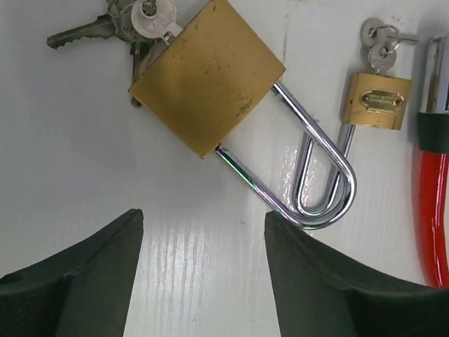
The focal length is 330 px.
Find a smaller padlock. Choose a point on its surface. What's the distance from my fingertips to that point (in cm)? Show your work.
Where the fingertips would meet: pixel (202, 217), depth ≈ 14.9 cm
Smaller padlock: pixel (377, 97), depth ≈ 16.3 cm
Forward = object depth - fingertip depth = 16.3 - 14.9 = 1.4 cm
Right of the fingertips ≈ 8.7 cm
Down from the fingertips ≈ -5.7 cm
Total distance = √(forward² + right² + down²) = √(1.4² + 8.7² + (-5.7)²) = 10.5 cm
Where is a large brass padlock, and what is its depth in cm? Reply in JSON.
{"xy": [214, 72], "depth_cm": 13.8}
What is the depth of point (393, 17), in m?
0.17
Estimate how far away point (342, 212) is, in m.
0.18
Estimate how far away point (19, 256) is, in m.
0.16
